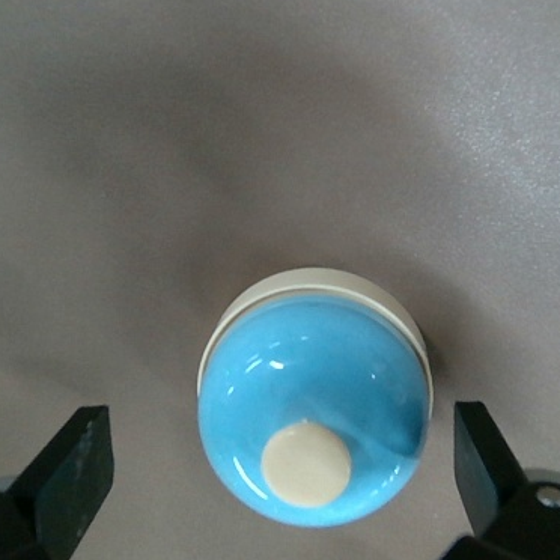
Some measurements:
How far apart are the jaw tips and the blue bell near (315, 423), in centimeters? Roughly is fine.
~4 cm
